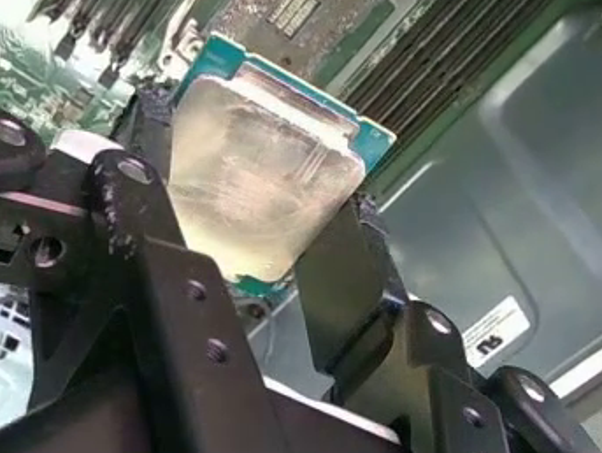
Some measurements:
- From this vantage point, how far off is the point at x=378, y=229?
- about 14.9 cm
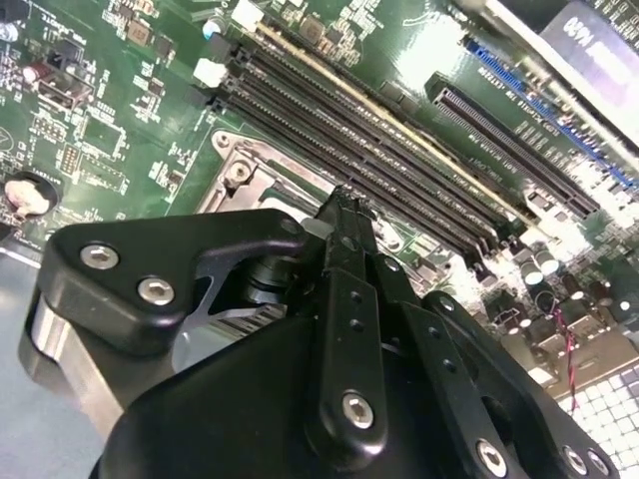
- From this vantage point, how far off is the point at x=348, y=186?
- about 17.6 cm
